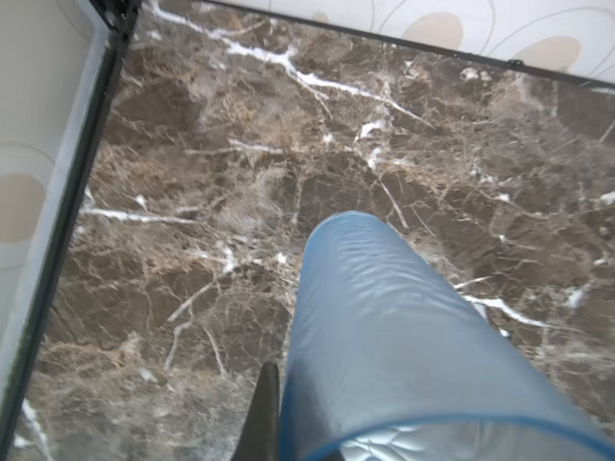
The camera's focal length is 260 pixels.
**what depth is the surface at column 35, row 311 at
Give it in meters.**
~0.222 meters

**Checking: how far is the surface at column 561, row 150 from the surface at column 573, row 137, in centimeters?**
~1.7 centimeters

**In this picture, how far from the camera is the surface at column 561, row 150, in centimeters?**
~25.2 centimeters

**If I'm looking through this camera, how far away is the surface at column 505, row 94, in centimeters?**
~25.3 centimeters

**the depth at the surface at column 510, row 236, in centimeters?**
~23.6 centimeters

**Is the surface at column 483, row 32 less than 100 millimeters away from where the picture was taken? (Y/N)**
N

